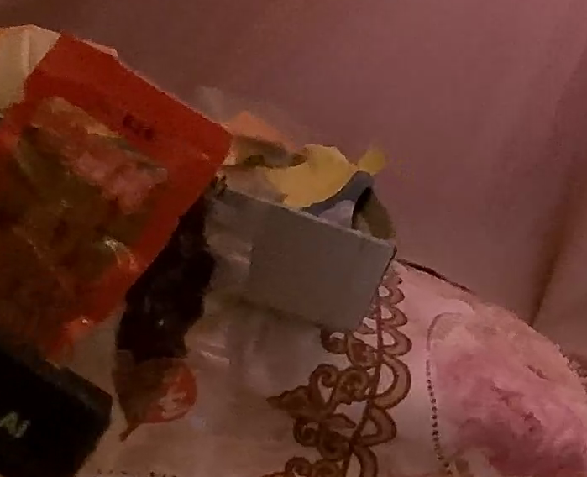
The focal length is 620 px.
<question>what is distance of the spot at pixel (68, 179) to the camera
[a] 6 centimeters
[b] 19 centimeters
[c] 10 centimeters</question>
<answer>[b] 19 centimeters</answer>
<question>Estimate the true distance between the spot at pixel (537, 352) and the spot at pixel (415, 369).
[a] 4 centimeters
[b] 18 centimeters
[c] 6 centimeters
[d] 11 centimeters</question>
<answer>[d] 11 centimeters</answer>
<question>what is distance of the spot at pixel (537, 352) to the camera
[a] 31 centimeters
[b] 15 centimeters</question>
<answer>[a] 31 centimeters</answer>
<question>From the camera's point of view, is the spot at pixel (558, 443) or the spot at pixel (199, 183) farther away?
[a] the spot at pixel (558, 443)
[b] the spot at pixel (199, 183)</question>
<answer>[a] the spot at pixel (558, 443)</answer>
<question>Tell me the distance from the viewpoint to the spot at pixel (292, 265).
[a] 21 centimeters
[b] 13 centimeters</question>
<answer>[a] 21 centimeters</answer>
